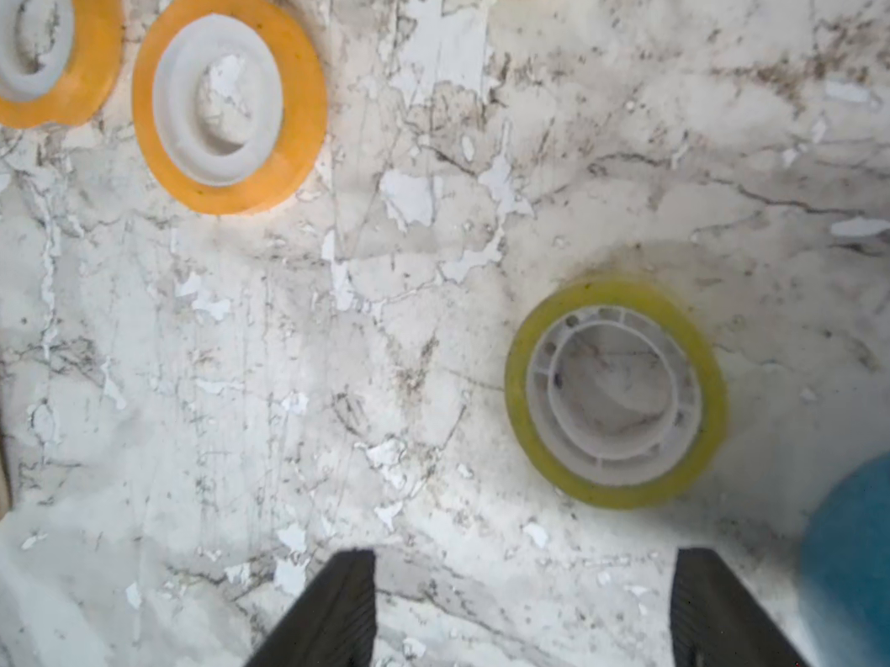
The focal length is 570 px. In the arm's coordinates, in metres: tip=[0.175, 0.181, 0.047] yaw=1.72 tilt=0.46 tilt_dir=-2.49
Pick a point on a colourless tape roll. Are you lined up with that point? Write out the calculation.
Colourless tape roll: at (611, 381)
Going straight down, the gripper lands at: (552, 476)
Offset right in the picture ≈ 0.015 m
Offset up in the picture ≈ 0.023 m
Picture right, in the arm's axes = (cos(yaw), sin(yaw)) = (cos(1.72), sin(1.72)) = (-0.149, 0.989)
Picture up, in the arm's axes = (-sin(yaw), cos(yaw)) = (-0.989, -0.149)
Move = offset right × picture right + offset up × picture up = 0.015 × (-0.149, 0.989) + 0.023 × (-0.989, -0.149) = (-0.025, 0.011) m
Goal = tip + move = (0.175, 0.181) + (-0.025, 0.011) = (0.150, 0.192) m
Distance to move = √((-0.025)² + 0.011²) = 0.027 m
Lined up (within 0.02 m)? 0.027 ≥ 0.02, so no
